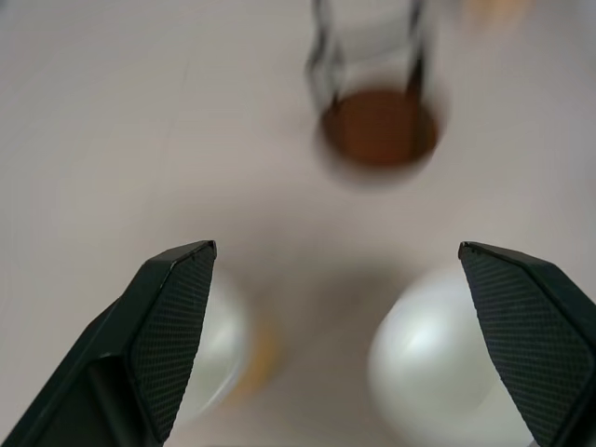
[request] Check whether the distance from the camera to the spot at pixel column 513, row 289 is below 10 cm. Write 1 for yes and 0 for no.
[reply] 1
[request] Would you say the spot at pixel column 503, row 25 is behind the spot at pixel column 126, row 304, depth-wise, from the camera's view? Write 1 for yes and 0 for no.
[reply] 1
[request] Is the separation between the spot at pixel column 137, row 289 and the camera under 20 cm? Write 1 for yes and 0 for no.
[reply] 1
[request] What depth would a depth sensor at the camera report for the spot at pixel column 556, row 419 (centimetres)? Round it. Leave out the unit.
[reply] 7
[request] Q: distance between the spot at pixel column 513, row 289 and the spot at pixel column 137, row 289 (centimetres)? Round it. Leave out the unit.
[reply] 8
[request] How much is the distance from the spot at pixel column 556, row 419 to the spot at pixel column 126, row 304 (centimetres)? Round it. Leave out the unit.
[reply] 8
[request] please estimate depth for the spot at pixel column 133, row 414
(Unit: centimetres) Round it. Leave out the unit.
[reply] 6
